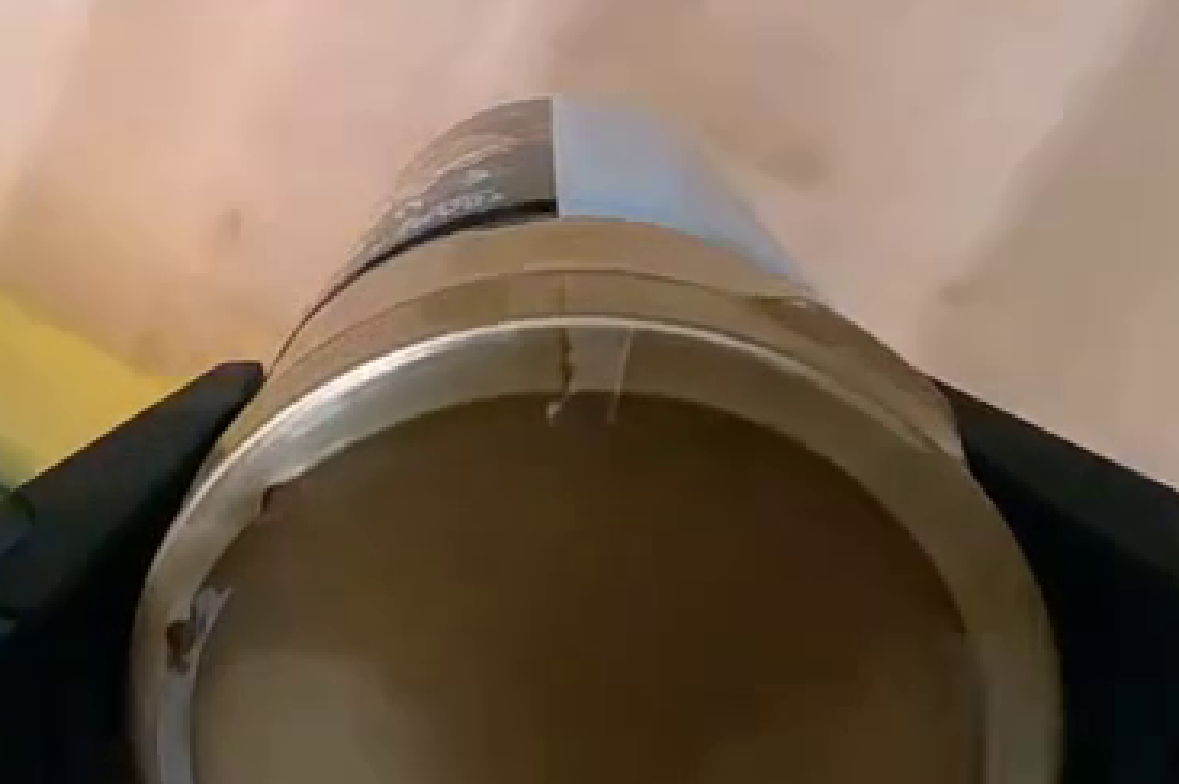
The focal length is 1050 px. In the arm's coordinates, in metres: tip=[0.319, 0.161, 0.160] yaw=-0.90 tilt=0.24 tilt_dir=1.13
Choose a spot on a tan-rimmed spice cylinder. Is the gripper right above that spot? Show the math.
Tan-rimmed spice cylinder: pixel (592, 525)
Where the gripper would land: (551, 426)
Error right in the image ~ 0.003 m
Error up in the image ~ 0.008 m, after correcting for the viewing angle (in raw pixels, the point is below the landing spot)
Image right, in the arm's axes = (cos(yaw), sin(yaw)) = (cos(-0.90), sin(-0.90)) = (0.622, -0.783)
Image up, in the arm's axes = (-sin(yaw), cos(yaw)) = (0.783, 0.622)
Move = error right * image right + error up * image up = 0.003 * (0.622, -0.783) + 0.008 * (0.783, 0.622) = (0.008, 0.003) m
Target = tip + move = (0.319, 0.161) + (0.008, 0.003) = (0.327, 0.164) m
Distance to move = sqrt(0.008**2 + 0.003**2) = 0.009 m
Lined up (within 0.02 m)? 0.009 < 0.02, so yes
